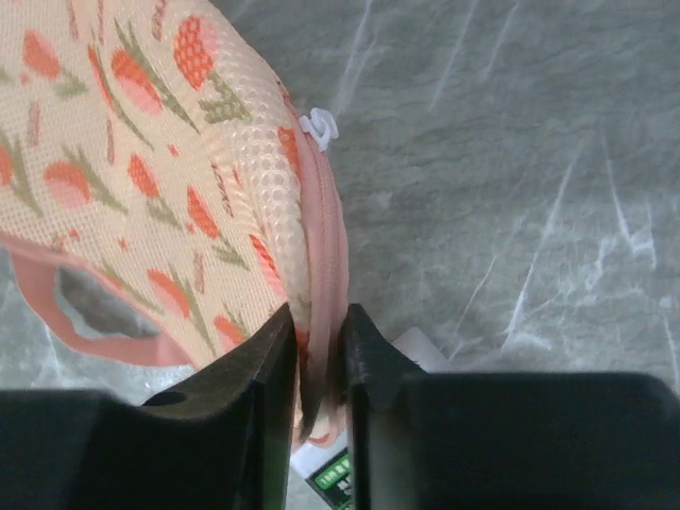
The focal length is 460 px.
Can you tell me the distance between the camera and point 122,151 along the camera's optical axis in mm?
224

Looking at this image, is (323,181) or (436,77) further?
(436,77)

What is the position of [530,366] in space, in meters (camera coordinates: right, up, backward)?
(0.095, -0.055, -0.230)

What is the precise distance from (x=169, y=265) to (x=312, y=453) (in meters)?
0.11

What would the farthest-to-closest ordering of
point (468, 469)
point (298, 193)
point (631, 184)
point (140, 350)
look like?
point (140, 350) → point (631, 184) → point (298, 193) → point (468, 469)

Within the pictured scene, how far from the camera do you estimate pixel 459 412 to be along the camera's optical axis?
0.04 m

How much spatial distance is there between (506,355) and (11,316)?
0.960ft

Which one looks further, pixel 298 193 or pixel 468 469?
pixel 298 193

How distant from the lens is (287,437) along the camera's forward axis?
12.9 centimetres

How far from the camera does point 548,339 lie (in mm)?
225

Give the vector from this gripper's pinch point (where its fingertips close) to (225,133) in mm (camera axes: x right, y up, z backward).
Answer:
(-30, 57, 3)

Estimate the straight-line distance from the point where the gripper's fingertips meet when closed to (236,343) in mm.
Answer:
85

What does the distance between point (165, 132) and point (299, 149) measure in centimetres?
10.0

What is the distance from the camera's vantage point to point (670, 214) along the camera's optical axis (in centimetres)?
20.4

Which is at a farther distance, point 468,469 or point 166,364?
point 166,364

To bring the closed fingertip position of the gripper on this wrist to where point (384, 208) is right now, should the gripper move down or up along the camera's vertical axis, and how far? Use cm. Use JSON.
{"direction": "up", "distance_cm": 4.1}

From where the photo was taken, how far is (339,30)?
213 millimetres

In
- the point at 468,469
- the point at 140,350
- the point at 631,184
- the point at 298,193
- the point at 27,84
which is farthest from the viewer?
the point at 140,350

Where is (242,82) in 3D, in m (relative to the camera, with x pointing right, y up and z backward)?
(-0.030, 0.053, -0.140)

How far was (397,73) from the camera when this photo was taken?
0.697ft

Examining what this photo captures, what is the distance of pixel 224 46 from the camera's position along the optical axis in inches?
5.74

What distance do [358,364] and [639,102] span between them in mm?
186

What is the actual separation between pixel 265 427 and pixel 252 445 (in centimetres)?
1.0

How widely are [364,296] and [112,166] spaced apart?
14.2cm

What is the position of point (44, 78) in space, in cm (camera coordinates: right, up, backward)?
(-14.7, 8.8, -22.5)

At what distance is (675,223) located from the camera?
204mm

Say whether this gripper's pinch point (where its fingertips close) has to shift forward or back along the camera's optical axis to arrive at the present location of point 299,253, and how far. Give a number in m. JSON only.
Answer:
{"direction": "back", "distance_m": 0.025}
